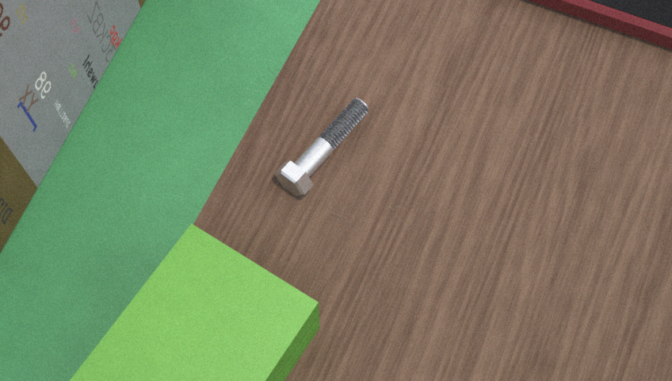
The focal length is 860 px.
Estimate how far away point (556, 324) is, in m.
0.22
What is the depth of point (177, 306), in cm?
20.3
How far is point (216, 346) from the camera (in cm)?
19.9
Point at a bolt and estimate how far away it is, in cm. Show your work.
Location: (320, 149)
Endpoints: (285, 187), (367, 105)
Size in pixels = √((367 - 285)² + (187 - 105)²) = 116 px
True size ≈ 3.4 cm
Distance = focal length · true size / size in pixels = 860 · 3.4 / 116 = 25.2 cm
